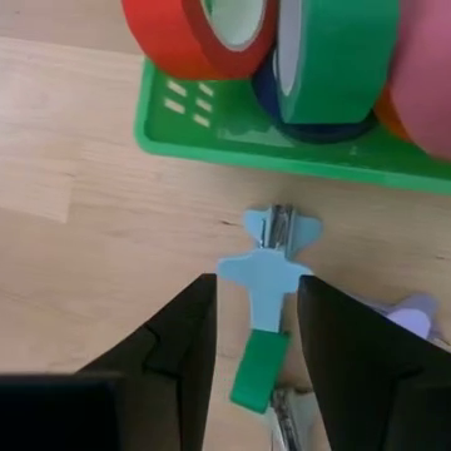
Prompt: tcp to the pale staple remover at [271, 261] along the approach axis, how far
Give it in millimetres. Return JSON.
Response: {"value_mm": 40}

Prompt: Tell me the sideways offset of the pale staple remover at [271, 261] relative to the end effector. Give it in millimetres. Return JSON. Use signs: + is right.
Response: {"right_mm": 7}

